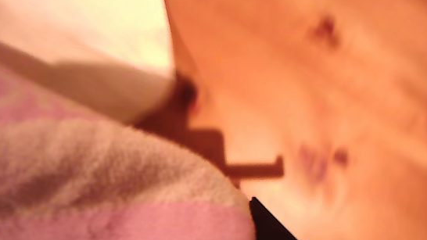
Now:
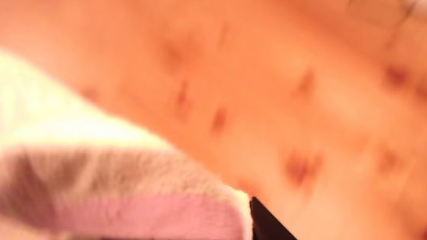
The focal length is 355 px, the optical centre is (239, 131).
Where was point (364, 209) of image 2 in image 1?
[407, 236]
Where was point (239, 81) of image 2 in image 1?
[215, 39]
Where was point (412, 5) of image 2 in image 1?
out of view
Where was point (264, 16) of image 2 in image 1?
out of view
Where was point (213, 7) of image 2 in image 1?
out of view
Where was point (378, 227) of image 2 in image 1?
out of view
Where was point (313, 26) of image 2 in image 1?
out of view
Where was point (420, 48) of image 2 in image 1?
out of view
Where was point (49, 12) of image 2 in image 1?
out of view
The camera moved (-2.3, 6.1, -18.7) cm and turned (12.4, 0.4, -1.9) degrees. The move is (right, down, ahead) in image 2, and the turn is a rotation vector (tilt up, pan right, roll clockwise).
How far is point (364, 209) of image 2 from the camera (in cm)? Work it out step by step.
Match in image 1: (407, 236)
Lens distortion: small
With the camera's turn undone = (407, 236) rotated by (-12.4, -0.4, 1.9) degrees = (415, 333)
Shift in y = 333 - 209 = 124 px
Pixels from centre = 333 - 131 = 202 px
Depth = (focal length * move down - pixels from centre * move ahead) / shift = (355 * 6.1 - 202 * (-18.7)) / 124 = (2165.5 - (-3777.4)) / 124 = 5942.9 / 124 = 47.9 cm
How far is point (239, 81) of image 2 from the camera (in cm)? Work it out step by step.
Match in image 1: (215, 39)
Lens distortion: small
With the camera's turn undone = (215, 39) rotated by (-12.4, -0.4, 1.9) degrees = (215, 117)
Shift in y = 117 - 81 = 36 px
Pixels from centre = 117 - 131 = -14 px
Depth = (focal length * move down - pixels from centre * move ahead) / shift = (355 * 6.1 - (-14) * (-18.7)) / 36 = (2165.5 - 261.8) / 36 = 1903.7 / 36 = 52.9 cm
